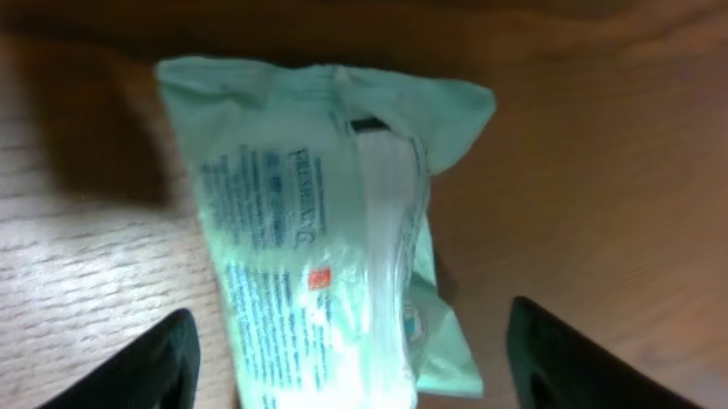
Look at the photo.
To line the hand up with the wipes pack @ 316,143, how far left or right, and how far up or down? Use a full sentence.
Aligning the claw with the wipes pack @ 316,143 in the end effector's frame takes 0.5 centimeters to the left and 4.0 centimeters up.
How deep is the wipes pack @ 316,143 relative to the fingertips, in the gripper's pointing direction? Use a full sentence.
Only counting the approach direction, the wipes pack @ 316,143 is forward of the fingertip plane by 1.4 centimeters.
